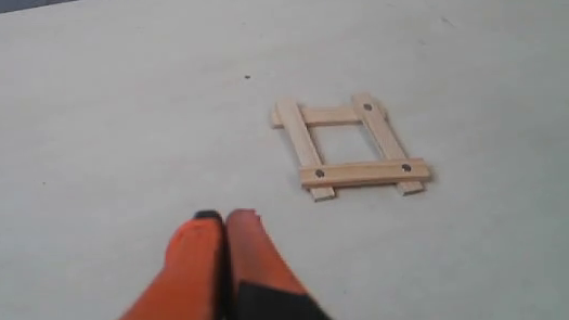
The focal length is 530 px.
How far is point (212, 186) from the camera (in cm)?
45.2
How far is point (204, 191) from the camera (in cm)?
44.7
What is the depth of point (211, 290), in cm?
8.5
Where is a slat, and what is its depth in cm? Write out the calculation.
Position in the image: (401, 170)
Edges: (300, 178), (428, 169)
Size in the image = √((428 − 300)² + (178 − 169)²) = 128 px
True size ≈ 11.0 cm
Depth = focal length × true size ÷ size in the image = 530 × 11.0 ÷ 128 = 45.5 cm
